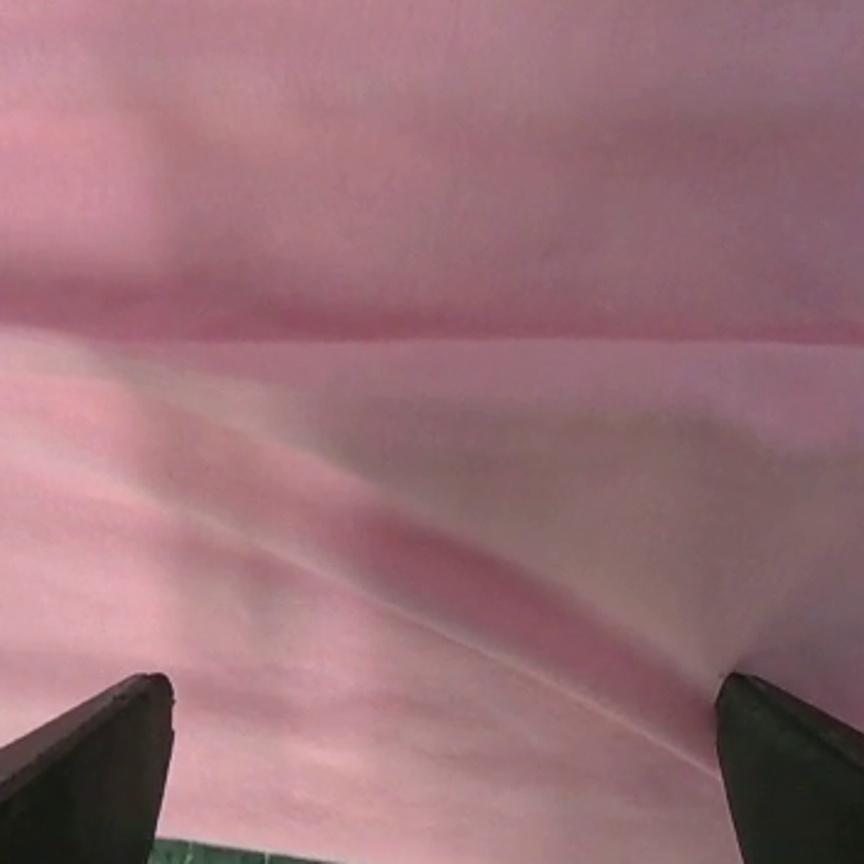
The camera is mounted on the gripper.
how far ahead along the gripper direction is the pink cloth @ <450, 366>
0.036 m
